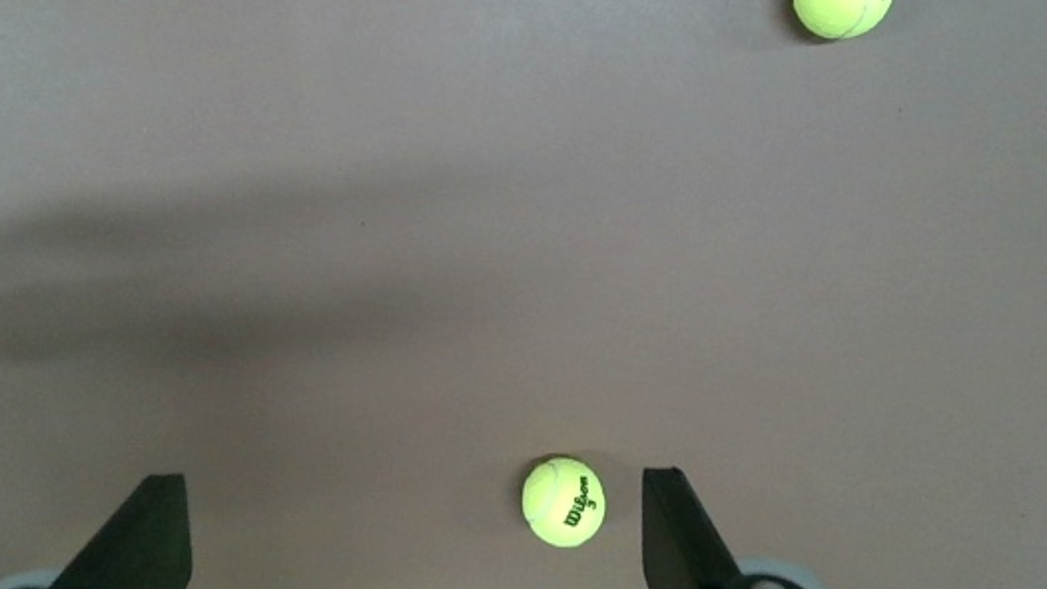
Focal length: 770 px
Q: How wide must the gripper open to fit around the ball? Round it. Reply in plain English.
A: About 3 inches.
